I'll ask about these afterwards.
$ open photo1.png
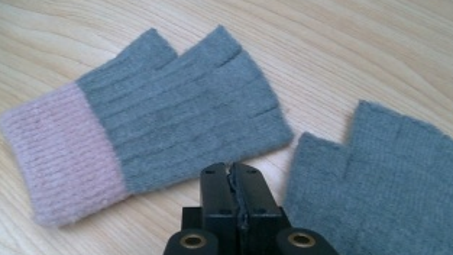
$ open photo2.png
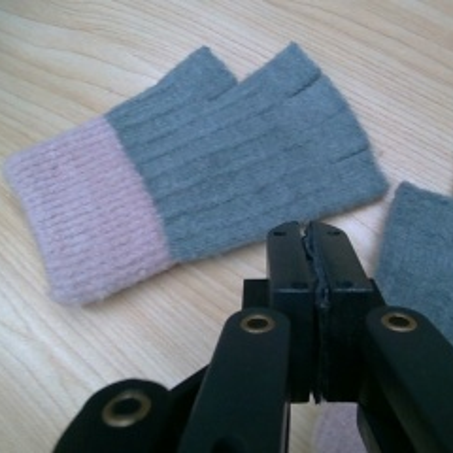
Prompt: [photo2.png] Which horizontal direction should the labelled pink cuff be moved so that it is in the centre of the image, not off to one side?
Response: Right.

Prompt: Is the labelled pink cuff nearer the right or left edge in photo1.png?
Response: Left.

